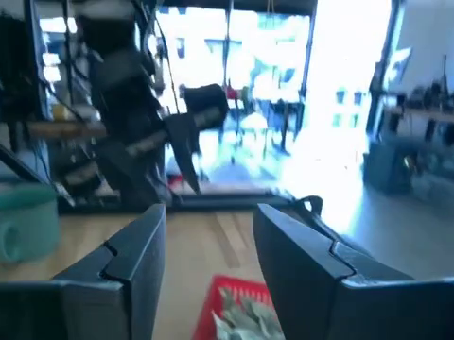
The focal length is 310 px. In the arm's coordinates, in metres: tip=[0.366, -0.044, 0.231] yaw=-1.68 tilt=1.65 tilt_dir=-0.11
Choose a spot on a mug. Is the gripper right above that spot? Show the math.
Mug: at (22, 207)
Where the gripper would land: below the picture
Gap right in the picture ≈ -0.264 m
Gap up in the picture ≈ 0.335 m
Picture right, in the arm's axes = (cos(yaw), sin(yaw)) = (cos(-1.68), sin(-1.68)) = (-0.109, -0.994)
Picture up, in the arm's axes = (-sin(yaw), cos(yaw)) = (0.994, -0.109)
Move = gap right × picture right + gap up × picture up = -0.264 × (-0.109, -0.994) + 0.335 × (0.994, -0.109) = (0.362, 0.226) m
New position = tip + move = (0.366, -0.044) + (0.362, 0.226) = (0.728, 0.182) m
Distance to move = √(0.362² + 0.226²) = 0.427 m
Lined up (within 0.02 m)? 0.427 ≥ 0.02, so no
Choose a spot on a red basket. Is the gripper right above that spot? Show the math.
Red basket: at (244, 288)
Where the gripper would land: below the picture
Gap right in the picture ≈ 0.058 m
Gap up in the picture ≈ 0.214 m
Picture right, in the arm's axes = (cos(yaw), sin(yaw)) = (cos(-1.68), sin(-1.68)) = (-0.109, -0.994)
Picture up, in the arm's axes = (-sin(yaw), cos(yaw)) = (0.994, -0.109)
Move = gap right × picture right + gap up × picture up = 0.058 × (-0.109, -0.994) + 0.214 × (0.994, -0.109) = (0.206, -0.081) m
New position = tip + move = (0.366, -0.044) + (0.206, -0.081) = (0.572, -0.125) m
Distance to move = √(0.206² + (-0.081)²) = 0.221 m
Lined up (within 0.02 m)? 0.221 ≥ 0.02, so no
